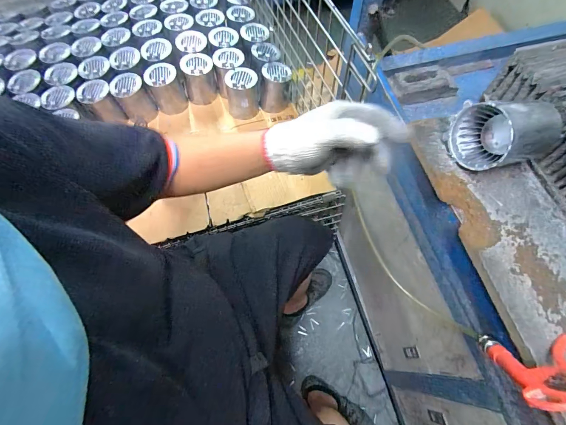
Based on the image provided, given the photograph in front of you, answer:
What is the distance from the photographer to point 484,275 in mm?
399

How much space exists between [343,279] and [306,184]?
571mm

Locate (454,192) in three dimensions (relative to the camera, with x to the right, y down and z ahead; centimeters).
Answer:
(25.2, -3.0, 45.1)

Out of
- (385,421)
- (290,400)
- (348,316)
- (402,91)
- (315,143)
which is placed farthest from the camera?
(348,316)

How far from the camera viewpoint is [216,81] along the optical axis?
96.2 cm

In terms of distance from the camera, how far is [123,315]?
11.55 inches

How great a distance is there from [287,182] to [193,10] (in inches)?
25.64

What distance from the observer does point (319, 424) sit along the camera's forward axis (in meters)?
0.575

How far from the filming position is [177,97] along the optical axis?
93.2cm

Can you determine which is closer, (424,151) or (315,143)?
(315,143)

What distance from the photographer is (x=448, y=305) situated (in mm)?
532

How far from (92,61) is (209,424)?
38.03 inches

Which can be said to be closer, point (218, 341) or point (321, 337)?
point (218, 341)

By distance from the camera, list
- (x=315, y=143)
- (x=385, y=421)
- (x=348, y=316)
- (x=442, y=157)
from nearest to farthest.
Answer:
1. (x=315, y=143)
2. (x=442, y=157)
3. (x=385, y=421)
4. (x=348, y=316)

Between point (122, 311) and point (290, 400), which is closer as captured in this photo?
point (122, 311)

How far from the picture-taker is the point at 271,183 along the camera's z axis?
2.730 ft

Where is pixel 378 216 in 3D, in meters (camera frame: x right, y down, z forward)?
(0.239, 0.009, 0.768)

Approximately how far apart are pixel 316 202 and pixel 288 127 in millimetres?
490

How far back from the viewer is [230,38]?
3.020ft

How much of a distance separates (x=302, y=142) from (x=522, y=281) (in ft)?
1.089

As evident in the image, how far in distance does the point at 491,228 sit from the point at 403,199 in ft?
0.595

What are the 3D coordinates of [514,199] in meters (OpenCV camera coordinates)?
(0.344, -0.019, 0.457)

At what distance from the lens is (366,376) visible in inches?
42.33
